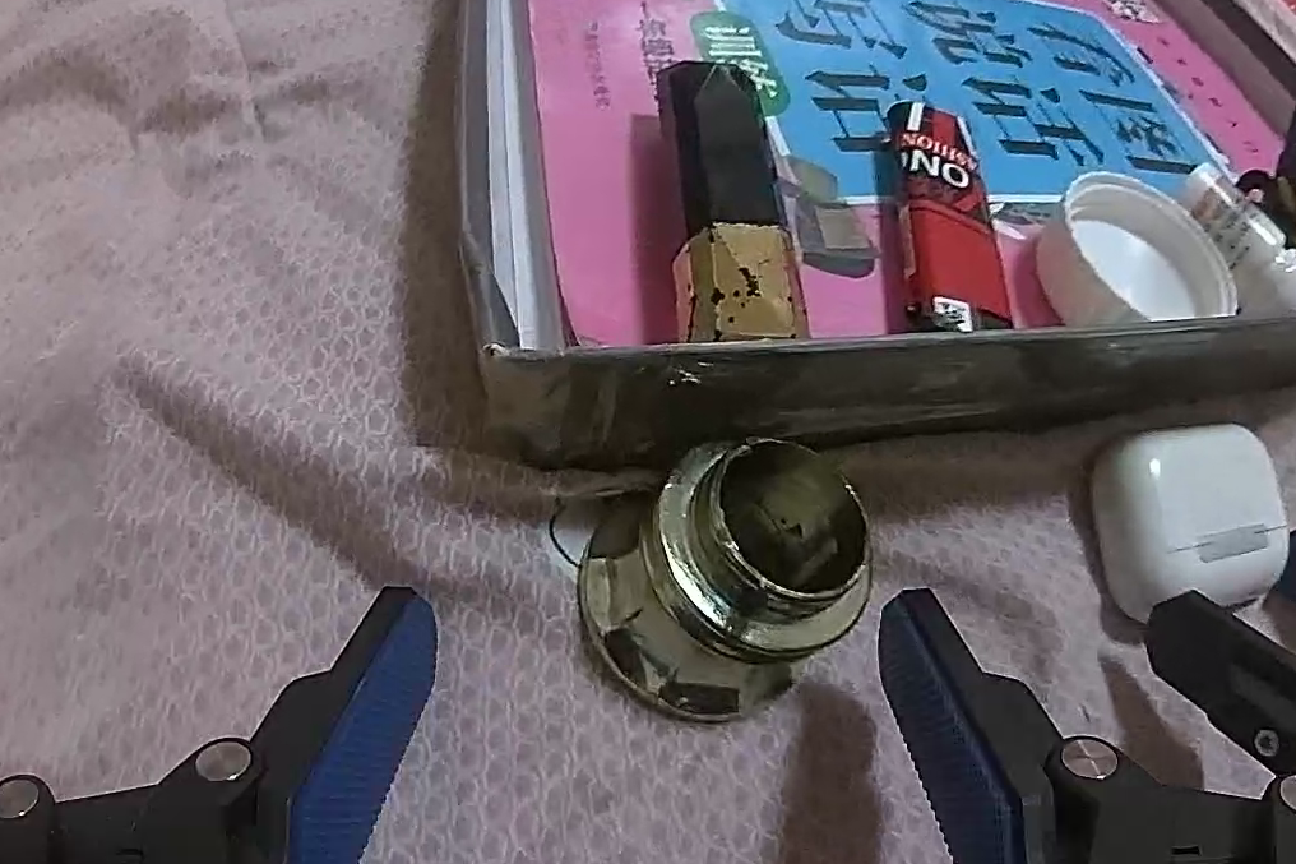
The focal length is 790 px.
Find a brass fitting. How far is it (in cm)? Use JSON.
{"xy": [743, 592], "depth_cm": 10.5}
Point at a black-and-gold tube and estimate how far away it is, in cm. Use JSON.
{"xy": [730, 235], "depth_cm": 13.3}
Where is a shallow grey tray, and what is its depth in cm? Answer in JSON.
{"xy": [934, 401], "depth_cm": 13.3}
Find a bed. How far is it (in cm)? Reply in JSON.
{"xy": [41, 235], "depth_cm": 14.2}
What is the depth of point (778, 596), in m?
0.104
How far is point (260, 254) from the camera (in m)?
0.147
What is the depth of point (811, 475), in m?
0.116
